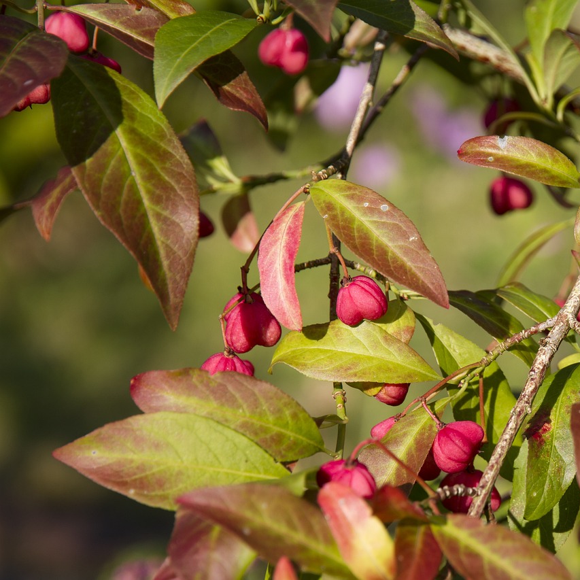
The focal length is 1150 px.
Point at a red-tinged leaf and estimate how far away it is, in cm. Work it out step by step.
Pixel: (130, 173)
Opposite edges: (75, 58), (177, 322)
Apparent size = √((177 - 75)² + (322 - 58)²) = 283 px
True size ≈ 6.3 cm
Distance = focal length · true size / apparent size = 1150 · 6.3 / 283 = 25.6 cm
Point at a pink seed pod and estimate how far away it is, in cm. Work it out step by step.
Pixel: (250, 323)
Opposite edges: (236, 294), (263, 346)
Apparent size = √((263 - 236)² + (346 - 294)²) = 59 px
True size ≈ 1.5 cm
Distance = focal length · true size / apparent size = 1150 · 1.5 / 59 = 29.2 cm
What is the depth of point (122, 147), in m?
0.257
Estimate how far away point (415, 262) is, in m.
0.263
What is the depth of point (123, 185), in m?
0.254
